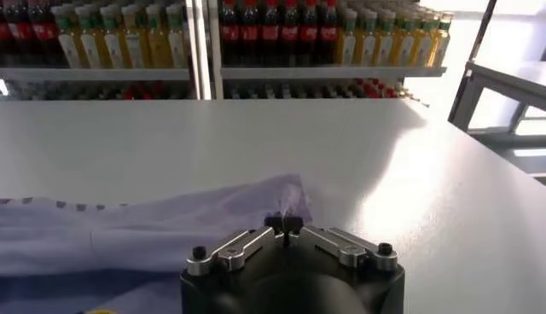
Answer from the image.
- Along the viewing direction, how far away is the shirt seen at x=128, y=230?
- 257 millimetres
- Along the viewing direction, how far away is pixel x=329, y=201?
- 309 millimetres
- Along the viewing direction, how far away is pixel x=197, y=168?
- 353 millimetres
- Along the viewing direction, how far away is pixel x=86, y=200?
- 298 millimetres
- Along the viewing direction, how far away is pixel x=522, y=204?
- 315 millimetres
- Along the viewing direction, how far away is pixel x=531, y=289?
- 226 millimetres
